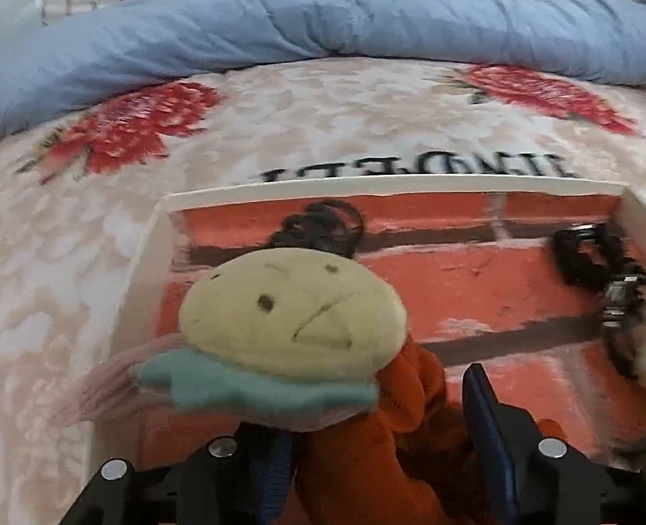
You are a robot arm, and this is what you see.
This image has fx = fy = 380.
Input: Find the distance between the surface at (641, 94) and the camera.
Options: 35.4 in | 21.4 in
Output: 21.4 in
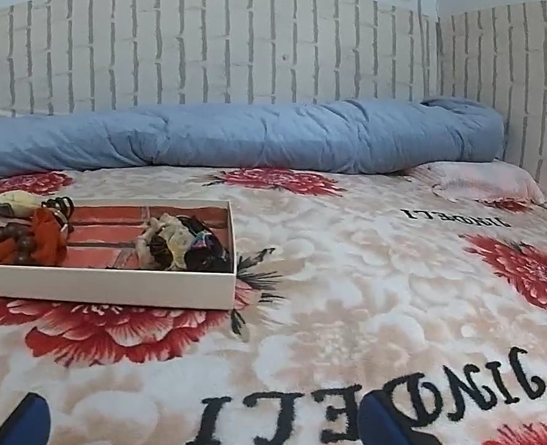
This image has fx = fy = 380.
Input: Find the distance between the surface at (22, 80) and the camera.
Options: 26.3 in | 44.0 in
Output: 44.0 in
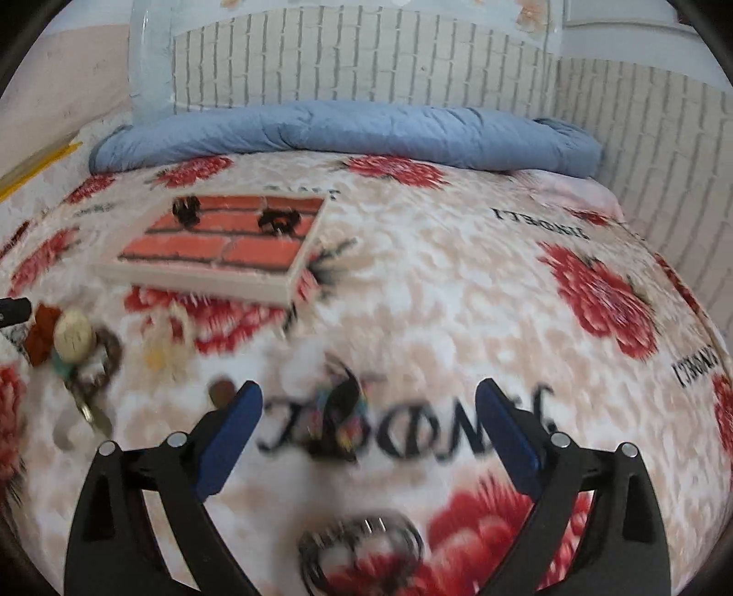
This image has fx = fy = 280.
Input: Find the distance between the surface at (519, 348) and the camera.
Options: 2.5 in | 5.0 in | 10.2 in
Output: 10.2 in
